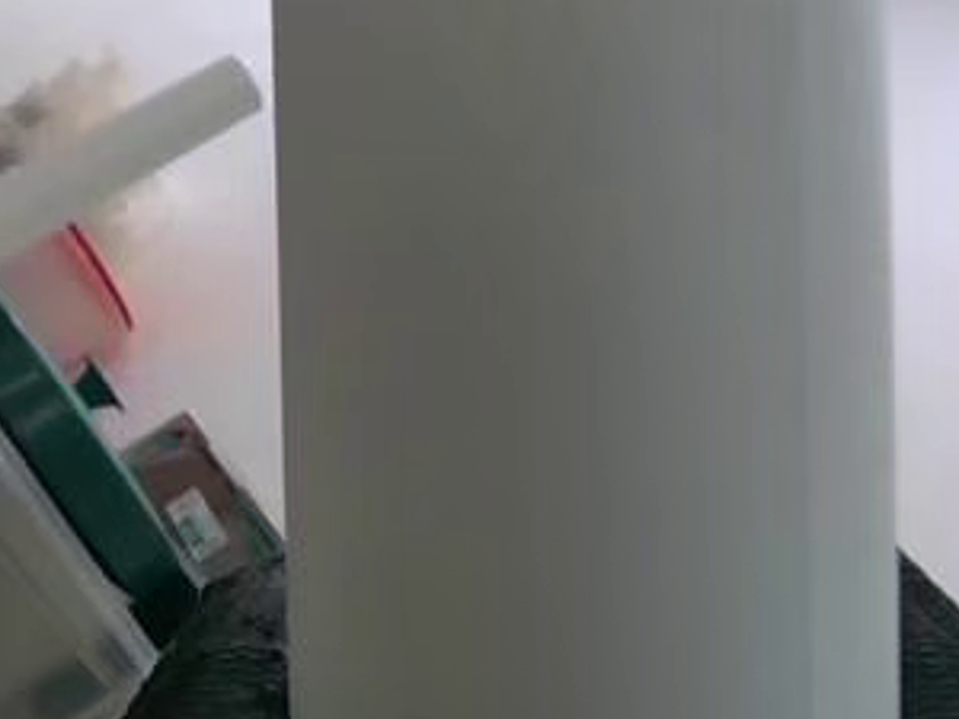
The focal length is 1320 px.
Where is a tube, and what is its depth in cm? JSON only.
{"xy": [576, 519], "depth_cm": 5.7}
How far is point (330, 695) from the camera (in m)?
0.06
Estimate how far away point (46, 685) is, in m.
0.97
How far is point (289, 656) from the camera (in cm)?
6.5
